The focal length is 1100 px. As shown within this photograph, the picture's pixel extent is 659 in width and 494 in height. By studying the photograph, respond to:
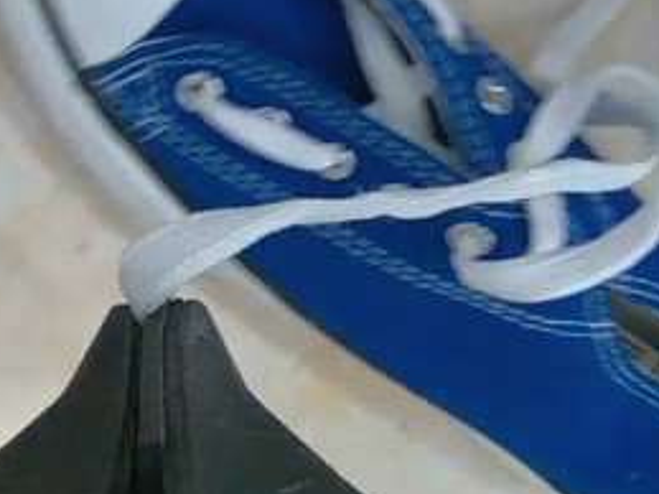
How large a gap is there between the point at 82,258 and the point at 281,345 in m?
0.059

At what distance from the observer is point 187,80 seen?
0.247 meters

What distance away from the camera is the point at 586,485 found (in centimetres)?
29.9

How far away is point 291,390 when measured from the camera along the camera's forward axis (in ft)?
0.996

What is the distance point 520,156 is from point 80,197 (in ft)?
0.358

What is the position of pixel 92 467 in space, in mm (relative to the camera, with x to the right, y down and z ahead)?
(-19, 18, 88)

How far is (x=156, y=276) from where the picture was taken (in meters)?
0.139

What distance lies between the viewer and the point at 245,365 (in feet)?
0.978

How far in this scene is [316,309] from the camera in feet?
0.897

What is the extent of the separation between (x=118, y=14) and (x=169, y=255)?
0.118 metres

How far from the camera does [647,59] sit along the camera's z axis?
34.3 centimetres

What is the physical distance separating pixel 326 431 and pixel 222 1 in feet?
0.408

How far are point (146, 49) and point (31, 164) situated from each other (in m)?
0.051

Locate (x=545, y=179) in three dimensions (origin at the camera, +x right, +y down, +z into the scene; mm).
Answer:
(46, -15, 249)

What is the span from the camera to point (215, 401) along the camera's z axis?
4.20 inches

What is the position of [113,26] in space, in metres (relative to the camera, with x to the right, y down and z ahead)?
(-0.049, -0.050, 0.242)

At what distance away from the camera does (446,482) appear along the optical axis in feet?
1.059
